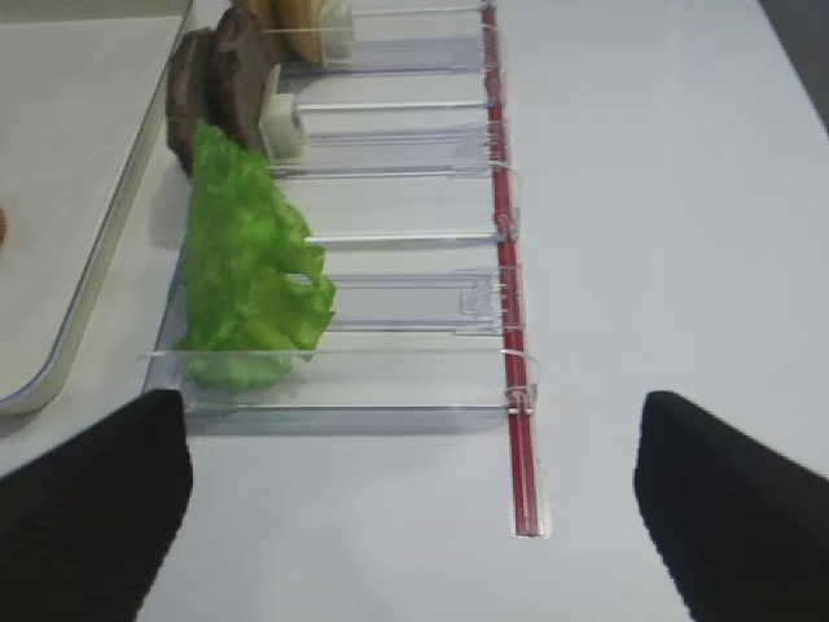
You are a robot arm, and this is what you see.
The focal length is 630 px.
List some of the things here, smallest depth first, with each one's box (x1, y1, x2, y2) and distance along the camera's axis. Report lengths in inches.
green lettuce leaf: [176, 122, 335, 391]; 11.1 in
brown burger patty: [166, 29, 218, 176]; 12.4 in
brown burger patty: [209, 6, 275, 153]; 13.3 in
white tray: [0, 0, 190, 415]; 17.7 in

